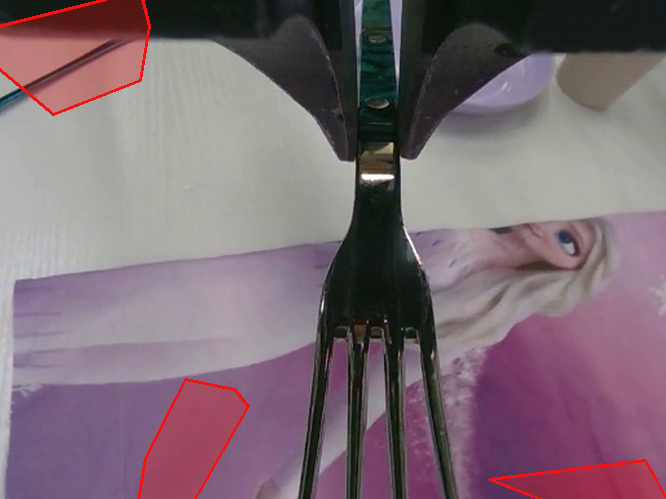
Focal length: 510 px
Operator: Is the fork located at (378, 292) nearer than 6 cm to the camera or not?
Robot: Nope
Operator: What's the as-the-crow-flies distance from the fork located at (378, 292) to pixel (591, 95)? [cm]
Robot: 41.6
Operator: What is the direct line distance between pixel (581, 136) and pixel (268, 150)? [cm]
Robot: 27.1
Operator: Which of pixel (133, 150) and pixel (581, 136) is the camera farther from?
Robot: pixel (581, 136)
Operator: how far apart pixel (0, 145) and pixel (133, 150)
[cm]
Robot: 7.1
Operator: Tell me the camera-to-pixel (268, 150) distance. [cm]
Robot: 33.7
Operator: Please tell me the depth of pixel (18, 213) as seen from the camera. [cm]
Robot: 27.9
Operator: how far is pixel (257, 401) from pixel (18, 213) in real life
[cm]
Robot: 16.4
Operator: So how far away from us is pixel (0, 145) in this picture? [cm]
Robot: 29.7
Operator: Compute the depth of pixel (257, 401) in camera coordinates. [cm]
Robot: 25.4
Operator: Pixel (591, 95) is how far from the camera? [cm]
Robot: 43.2
